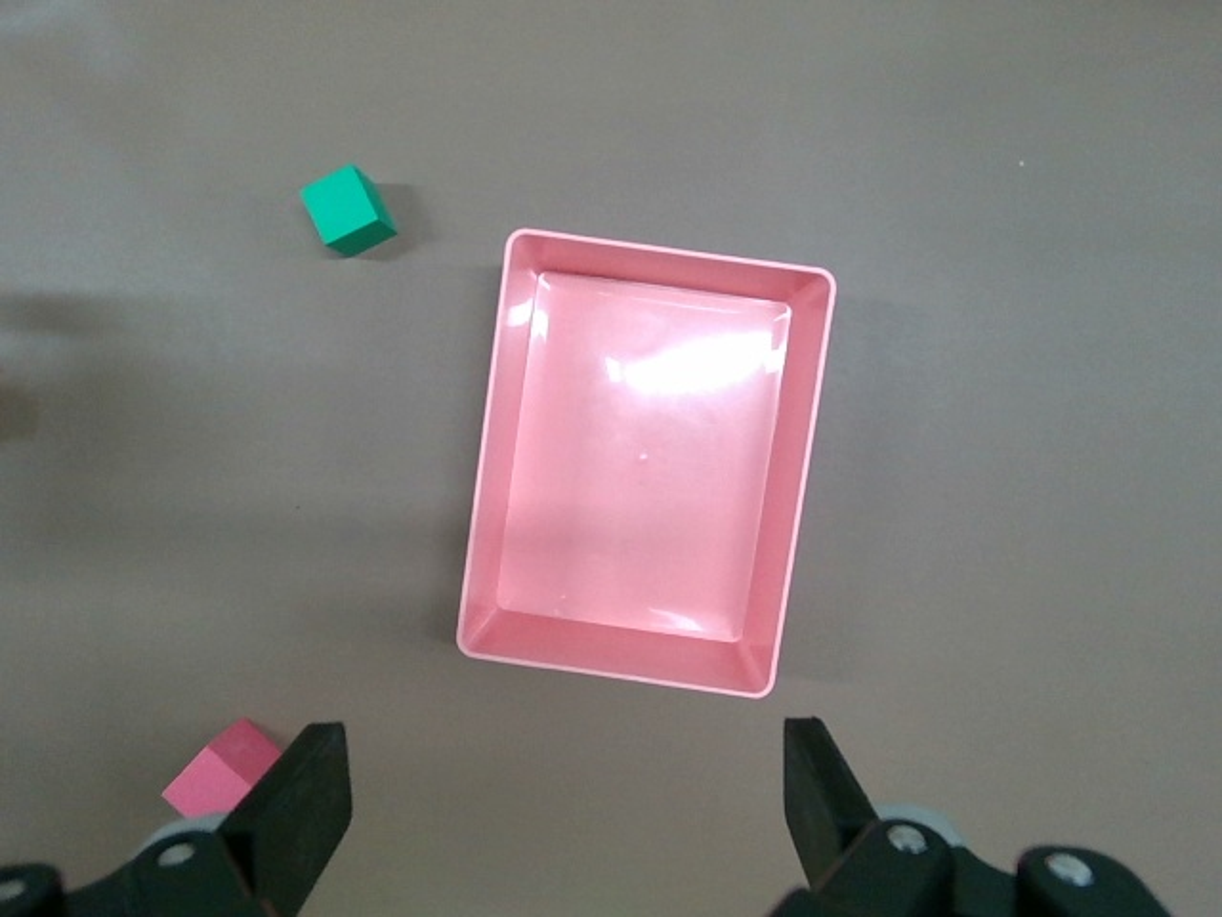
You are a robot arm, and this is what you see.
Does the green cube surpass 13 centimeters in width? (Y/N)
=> N
